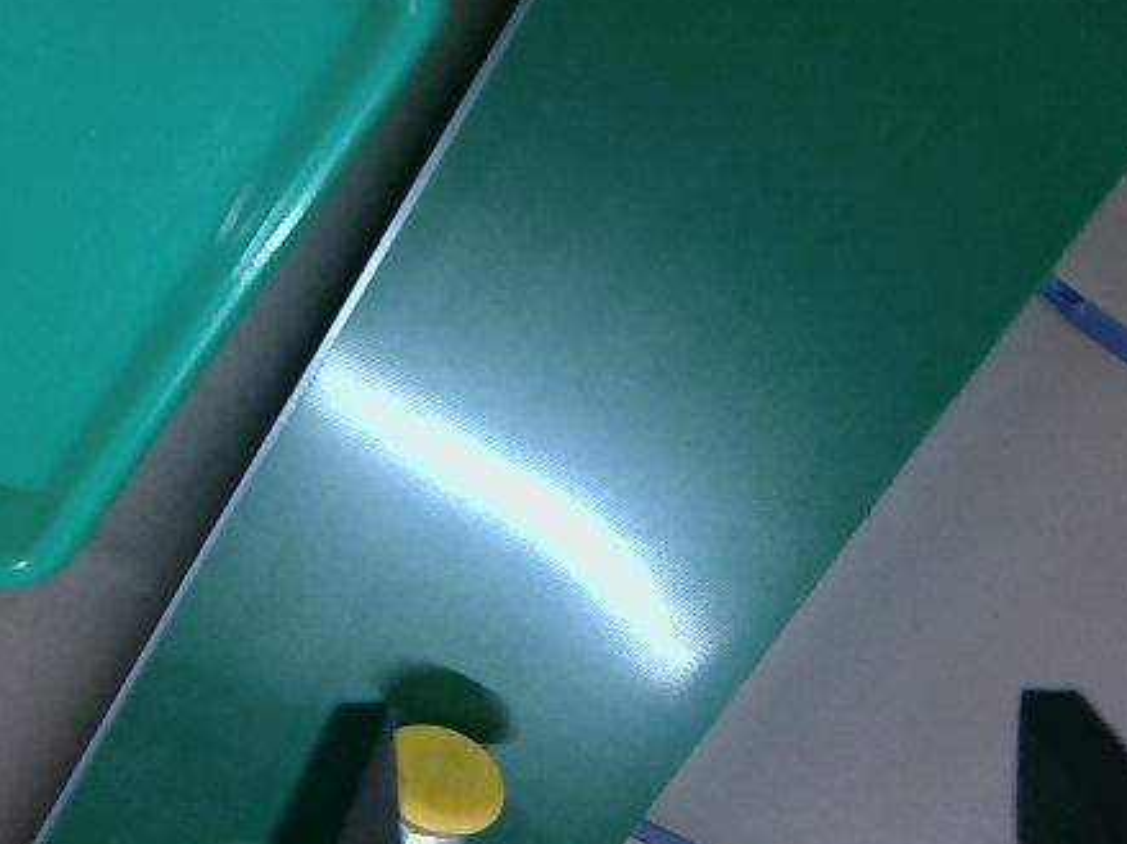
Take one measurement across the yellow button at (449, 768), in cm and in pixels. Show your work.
Actual size ≈ 2.8 cm
Edge pixels: (449, 729), (449, 835)
Size in pixels = 835 − 729 = 106 px
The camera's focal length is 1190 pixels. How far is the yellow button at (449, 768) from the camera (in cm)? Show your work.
Depth = focal length × actual size ÷ size in pixels = 1190 × 2.8 ÷ 106 = 31.4 cm
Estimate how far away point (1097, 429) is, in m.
0.401
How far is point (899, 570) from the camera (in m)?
0.414
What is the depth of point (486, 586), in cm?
32.9
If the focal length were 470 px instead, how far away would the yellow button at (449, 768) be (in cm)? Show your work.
Depth = focal length × actual size ÷ size in pixels = 470 × 2.8 ÷ 106 = 12.4 cm
